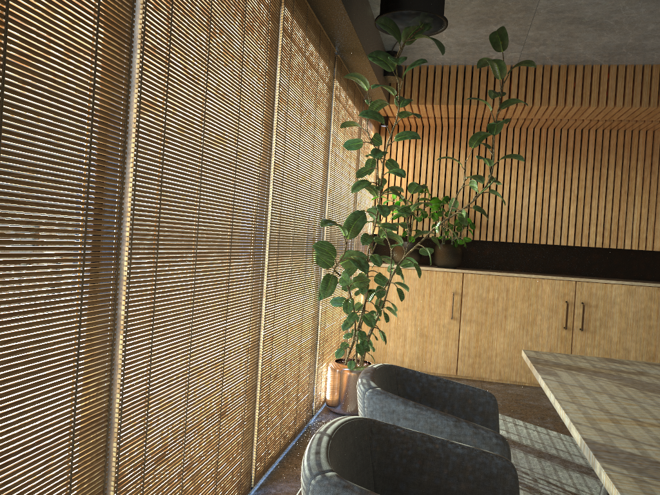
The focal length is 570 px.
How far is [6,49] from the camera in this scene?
1349 mm

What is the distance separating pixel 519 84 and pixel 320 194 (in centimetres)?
293

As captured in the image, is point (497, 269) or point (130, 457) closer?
point (130, 457)

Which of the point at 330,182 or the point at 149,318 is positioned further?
the point at 330,182

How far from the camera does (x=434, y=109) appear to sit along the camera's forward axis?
6449 mm

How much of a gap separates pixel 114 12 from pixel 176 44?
1.32 feet

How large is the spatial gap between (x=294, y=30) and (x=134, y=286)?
223 centimetres

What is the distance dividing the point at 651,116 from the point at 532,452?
155 inches

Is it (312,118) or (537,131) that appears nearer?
(312,118)

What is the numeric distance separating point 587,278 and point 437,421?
16.1 ft

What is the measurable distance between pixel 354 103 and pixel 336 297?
2043 millimetres

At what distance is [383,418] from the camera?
2.26 meters

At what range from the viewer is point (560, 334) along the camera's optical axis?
645 cm

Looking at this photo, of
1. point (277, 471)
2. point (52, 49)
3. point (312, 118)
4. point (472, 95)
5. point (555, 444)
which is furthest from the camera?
point (472, 95)

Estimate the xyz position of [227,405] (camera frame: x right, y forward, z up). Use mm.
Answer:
(-513, 2869, -794)

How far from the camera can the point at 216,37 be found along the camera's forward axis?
247 centimetres

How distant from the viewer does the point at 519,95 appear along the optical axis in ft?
19.8

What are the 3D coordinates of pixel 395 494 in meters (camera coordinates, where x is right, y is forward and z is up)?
(0.22, 1.90, -0.82)

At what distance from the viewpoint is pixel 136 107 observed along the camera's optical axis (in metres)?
1.90

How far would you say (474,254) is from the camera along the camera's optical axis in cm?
743

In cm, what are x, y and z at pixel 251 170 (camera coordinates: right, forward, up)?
(-41, 298, 40)

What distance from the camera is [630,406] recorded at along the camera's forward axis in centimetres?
227

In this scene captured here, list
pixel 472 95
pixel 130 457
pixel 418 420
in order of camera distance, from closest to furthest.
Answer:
pixel 130 457 → pixel 418 420 → pixel 472 95
